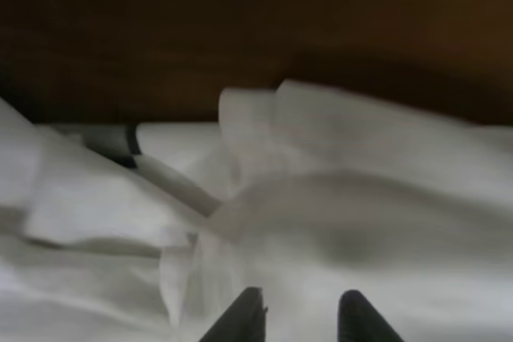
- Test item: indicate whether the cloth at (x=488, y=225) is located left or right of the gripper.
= right
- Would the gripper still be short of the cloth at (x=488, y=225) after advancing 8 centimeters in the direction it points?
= no
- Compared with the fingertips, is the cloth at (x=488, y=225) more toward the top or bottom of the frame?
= top
